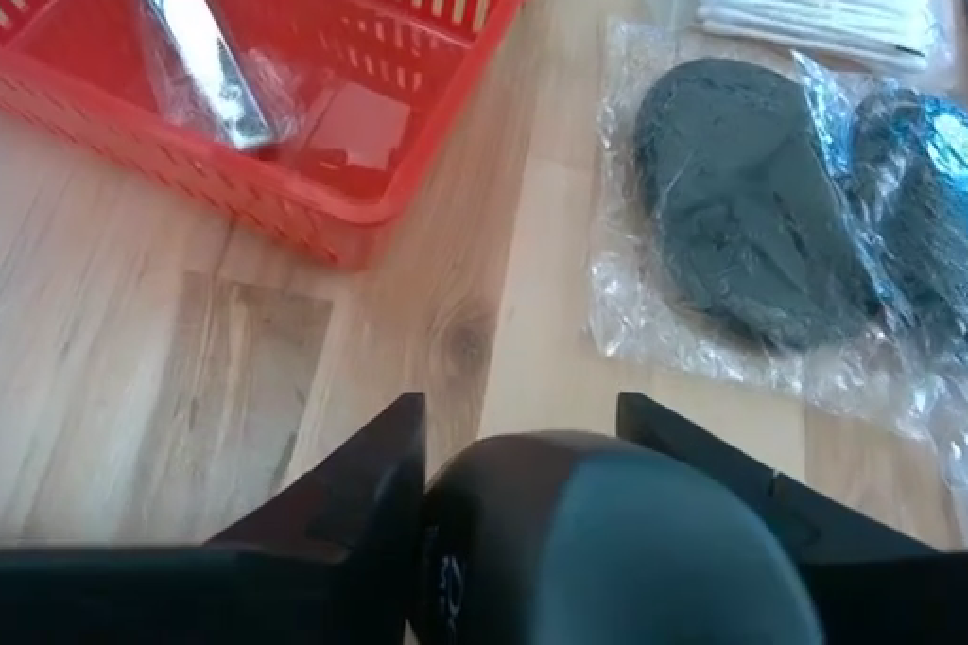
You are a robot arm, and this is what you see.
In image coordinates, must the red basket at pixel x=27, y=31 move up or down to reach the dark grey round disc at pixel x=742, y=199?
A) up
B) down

B

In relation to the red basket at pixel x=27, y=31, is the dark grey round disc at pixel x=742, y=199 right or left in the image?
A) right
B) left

A

